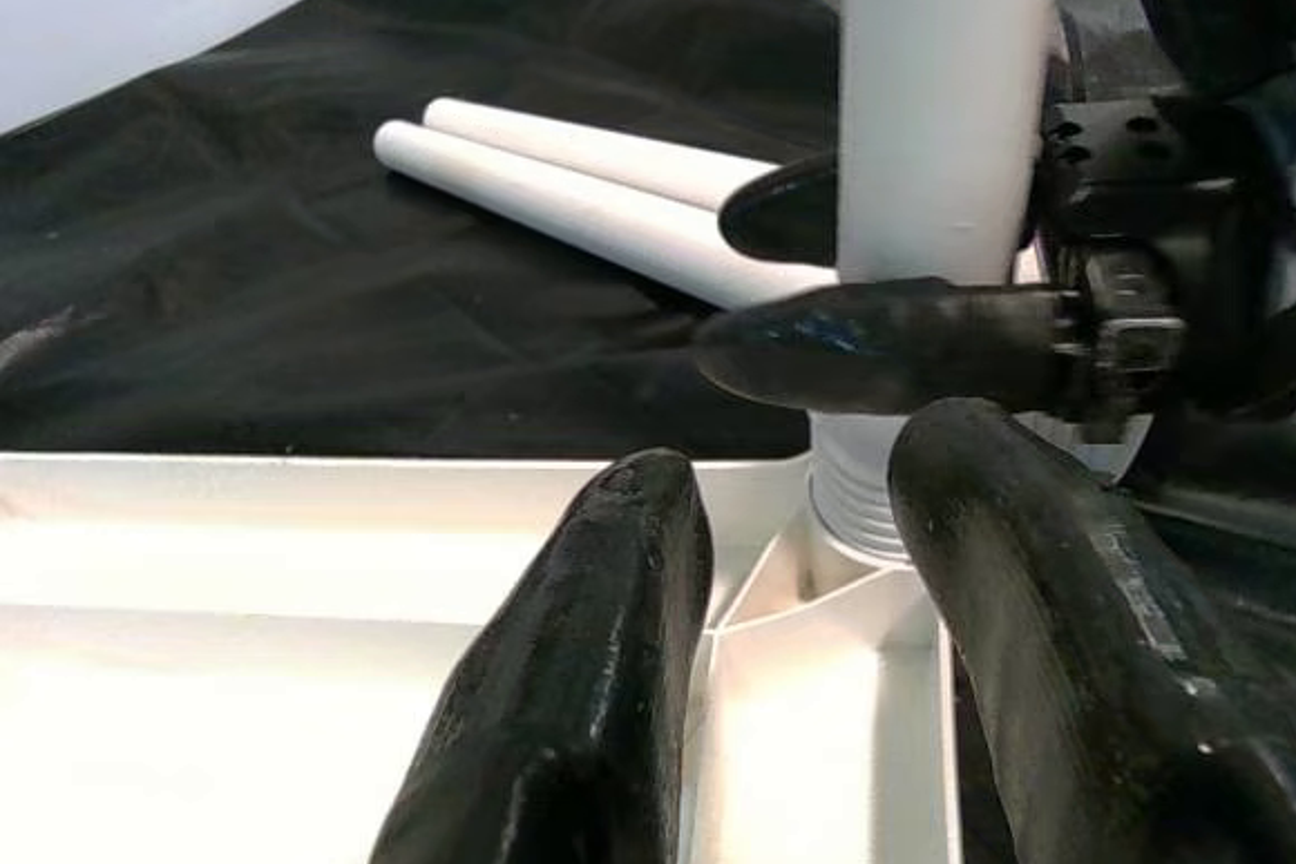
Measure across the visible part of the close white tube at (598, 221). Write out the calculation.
Actual size ≈ 2.9 cm
Endpoints: (586, 251), (614, 183)
Size in the image = √((614 - 586)² + (251 - 183)²) = 74 px
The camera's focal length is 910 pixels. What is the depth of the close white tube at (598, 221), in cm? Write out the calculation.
Distance = focal length × actual size / size in the image = 910 × 2.9 / 74 = 35.7 cm
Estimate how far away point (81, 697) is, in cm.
22.1
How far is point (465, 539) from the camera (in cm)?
23.7
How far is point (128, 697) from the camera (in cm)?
22.0
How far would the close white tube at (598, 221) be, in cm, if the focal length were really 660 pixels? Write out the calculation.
Distance = focal length × actual size / size in the image = 660 × 2.9 / 74 = 25.9 cm
